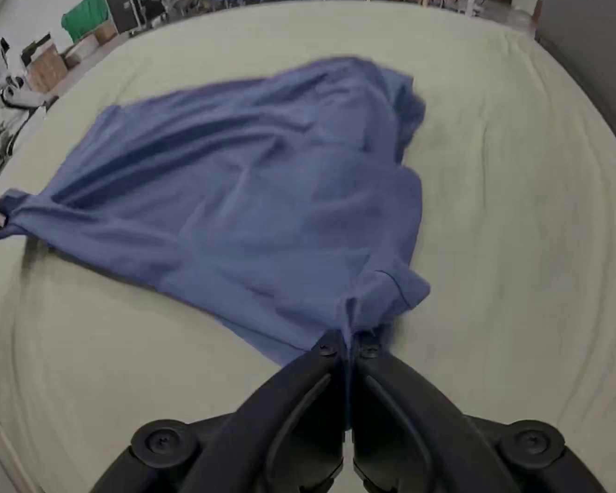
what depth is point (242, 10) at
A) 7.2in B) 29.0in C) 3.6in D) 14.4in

B

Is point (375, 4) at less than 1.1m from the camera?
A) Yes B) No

A

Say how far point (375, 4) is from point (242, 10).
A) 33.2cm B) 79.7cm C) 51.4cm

C

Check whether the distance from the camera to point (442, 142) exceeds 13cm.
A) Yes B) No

A

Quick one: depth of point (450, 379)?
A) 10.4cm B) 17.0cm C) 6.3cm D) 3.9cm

B

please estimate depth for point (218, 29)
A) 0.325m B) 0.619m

B

